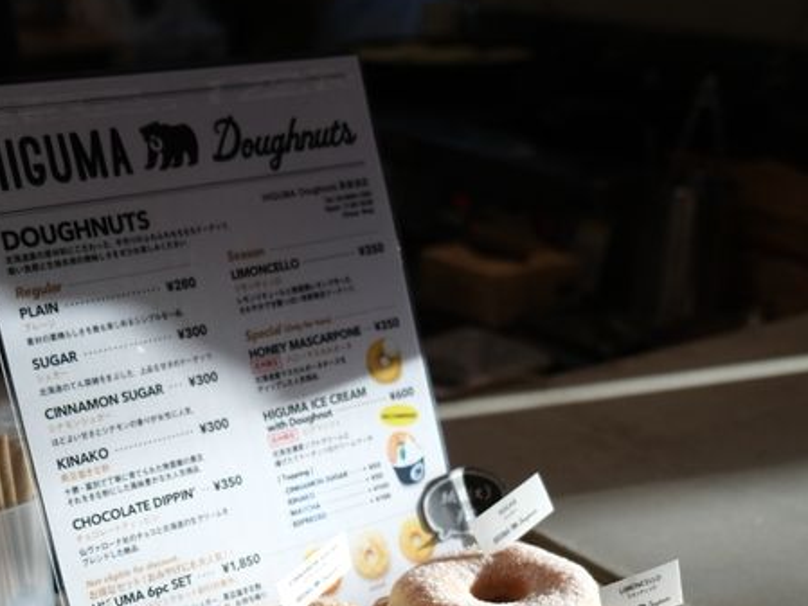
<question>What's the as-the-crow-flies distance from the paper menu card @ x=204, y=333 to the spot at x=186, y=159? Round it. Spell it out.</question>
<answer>seven centimetres</answer>
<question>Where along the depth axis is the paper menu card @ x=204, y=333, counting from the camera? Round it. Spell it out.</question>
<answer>eighty centimetres</answer>
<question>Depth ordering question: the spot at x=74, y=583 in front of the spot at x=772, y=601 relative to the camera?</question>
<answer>yes</answer>
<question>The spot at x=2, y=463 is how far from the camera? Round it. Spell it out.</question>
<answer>seventy-eight centimetres</answer>
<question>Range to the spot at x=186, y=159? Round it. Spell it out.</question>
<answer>seventy-nine centimetres</answer>
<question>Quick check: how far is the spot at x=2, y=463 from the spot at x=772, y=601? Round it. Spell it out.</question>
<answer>thirty-seven centimetres</answer>
